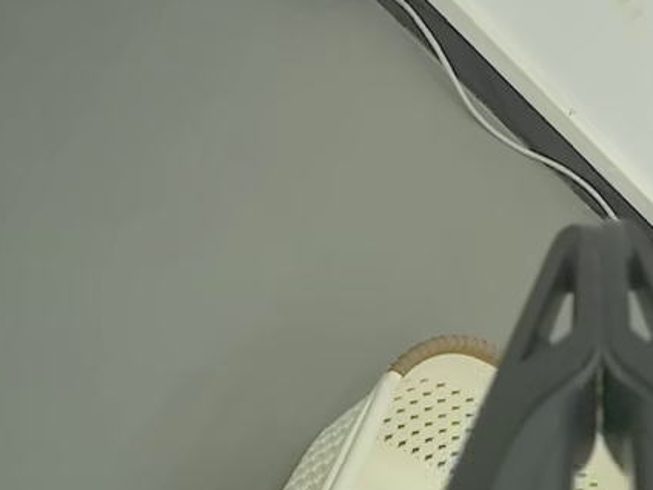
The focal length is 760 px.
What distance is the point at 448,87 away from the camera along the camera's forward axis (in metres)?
0.726

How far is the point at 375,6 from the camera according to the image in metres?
0.719

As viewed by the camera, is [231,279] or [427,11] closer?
[231,279]

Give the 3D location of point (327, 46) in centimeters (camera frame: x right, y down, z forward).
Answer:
(0.1, -17.0, 66.9)

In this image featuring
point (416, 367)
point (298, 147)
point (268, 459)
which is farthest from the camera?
point (298, 147)

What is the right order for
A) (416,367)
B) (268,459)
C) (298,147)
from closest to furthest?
1. (416,367)
2. (268,459)
3. (298,147)

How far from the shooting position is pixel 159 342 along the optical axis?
1.667 feet

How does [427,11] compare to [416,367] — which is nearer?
[416,367]

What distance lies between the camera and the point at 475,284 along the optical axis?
0.644 metres

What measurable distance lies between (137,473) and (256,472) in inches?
2.66

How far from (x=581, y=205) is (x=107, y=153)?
0.446m

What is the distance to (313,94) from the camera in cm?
64.0

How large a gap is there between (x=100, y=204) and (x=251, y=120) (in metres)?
0.130

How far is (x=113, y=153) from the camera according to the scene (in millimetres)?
543

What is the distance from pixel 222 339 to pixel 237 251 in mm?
63

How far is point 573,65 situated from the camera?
676 mm

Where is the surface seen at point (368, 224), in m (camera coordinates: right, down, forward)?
(0.034, -0.016, 0.617)

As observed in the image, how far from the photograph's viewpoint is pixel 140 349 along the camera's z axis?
0.502 m

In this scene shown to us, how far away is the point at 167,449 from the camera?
19.13 inches

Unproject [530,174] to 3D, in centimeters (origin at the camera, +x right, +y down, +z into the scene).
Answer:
(20.0, -7.0, 73.7)

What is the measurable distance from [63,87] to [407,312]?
27.8 cm

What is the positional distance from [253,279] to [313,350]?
63mm
